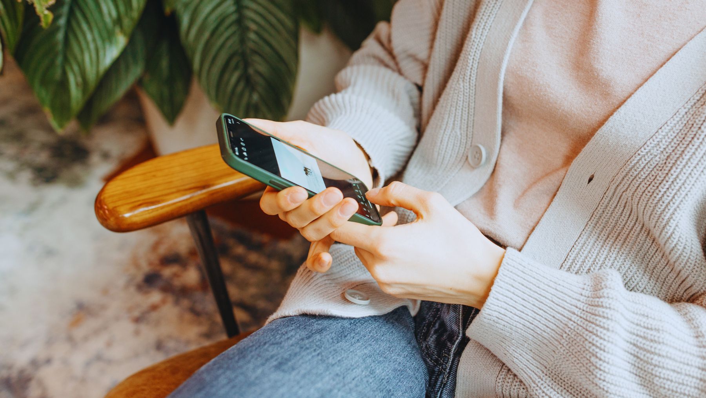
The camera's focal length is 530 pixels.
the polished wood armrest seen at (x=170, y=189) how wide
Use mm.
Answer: 56
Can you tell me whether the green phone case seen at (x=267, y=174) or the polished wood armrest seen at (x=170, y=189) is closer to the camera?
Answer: green phone case
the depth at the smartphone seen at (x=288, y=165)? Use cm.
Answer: 41.4
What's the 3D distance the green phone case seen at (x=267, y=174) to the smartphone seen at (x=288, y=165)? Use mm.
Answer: 35
